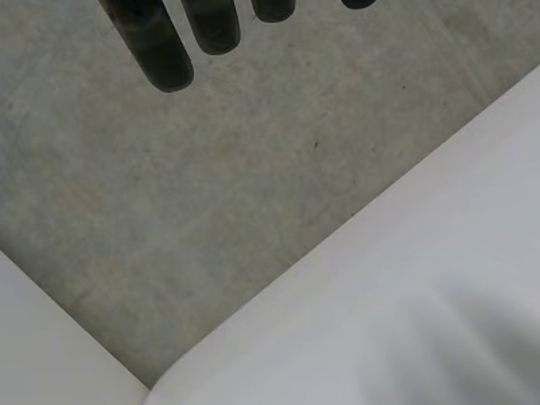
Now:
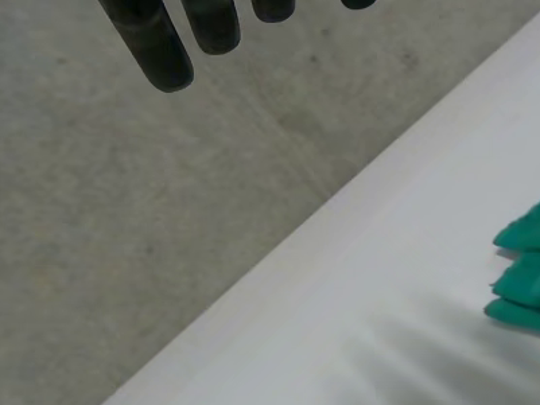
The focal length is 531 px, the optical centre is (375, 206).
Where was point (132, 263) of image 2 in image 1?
[301, 155]
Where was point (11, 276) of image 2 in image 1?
[200, 159]
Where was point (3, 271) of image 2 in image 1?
[193, 153]
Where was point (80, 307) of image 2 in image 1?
[255, 192]
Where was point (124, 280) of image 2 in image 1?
[293, 171]
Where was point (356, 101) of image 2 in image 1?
[524, 3]
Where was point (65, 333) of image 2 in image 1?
[242, 215]
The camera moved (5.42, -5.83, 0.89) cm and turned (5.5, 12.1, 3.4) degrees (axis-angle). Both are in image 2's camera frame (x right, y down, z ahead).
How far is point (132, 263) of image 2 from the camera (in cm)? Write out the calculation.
In image 1: (301, 155)
Lens distortion: small
With the camera's turn undone = (301, 155) rotated by (-5.5, -12.1, -3.4) degrees = (180, 213)
Shift in y = 213 - 263 = -50 px
Pixels from centre = 213 - 206 = 7 px
Depth = (focal length * move down - pixels from centre * move ahead) / shift = (531 * (-5.83) - 7 * 0.89) / (-50) = (-3095.73 - 6.23) / (-50) = -3101.96 / (-50) = 62.0 cm
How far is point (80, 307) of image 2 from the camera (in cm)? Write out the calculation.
In image 1: (255, 192)
Lens distortion: small
With the camera's turn undone = (255, 192) rotated by (-5.5, -12.1, -3.4) degrees = (130, 255)
Shift in y = 255 - 307 = -52 px
Pixels from centre = 255 - 206 = 49 px
Depth = (focal length * move down - pixels from centre * move ahead) / shift = (531 * (-5.83) - 49 * 0.89) / (-52) = (-3095.73 - 43.61) / (-52) = -3139.34 / (-52) = 60.4 cm
